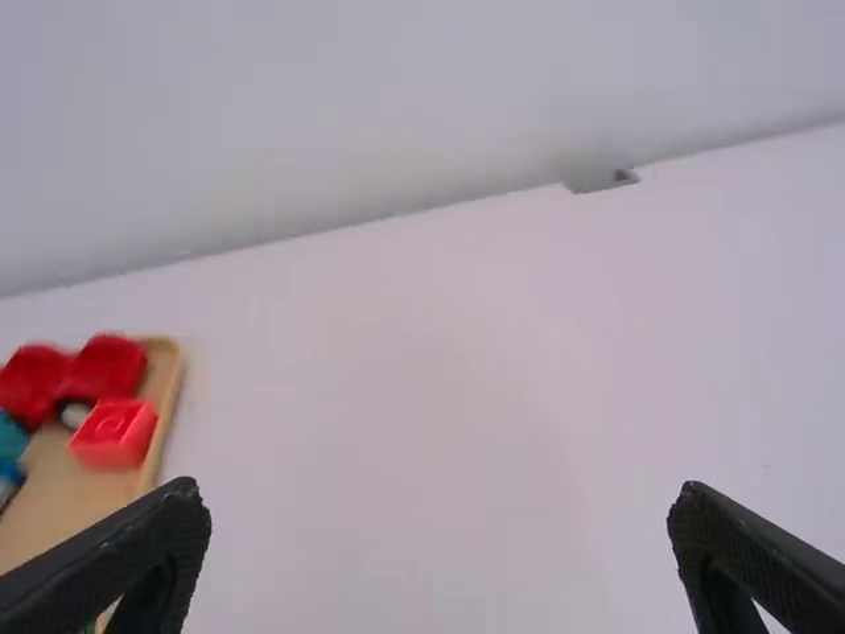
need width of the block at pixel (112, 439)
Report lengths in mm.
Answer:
38 millimeters
